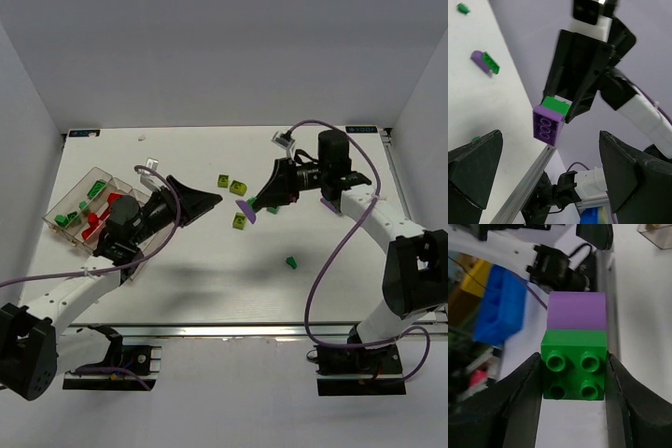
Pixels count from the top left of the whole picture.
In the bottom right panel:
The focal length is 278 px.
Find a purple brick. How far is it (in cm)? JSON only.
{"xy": [576, 310], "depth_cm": 15.4}
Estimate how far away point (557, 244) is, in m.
0.895
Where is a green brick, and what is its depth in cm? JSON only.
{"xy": [573, 375], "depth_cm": 13.5}
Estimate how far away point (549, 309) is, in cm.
15.4
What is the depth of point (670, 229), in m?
0.440
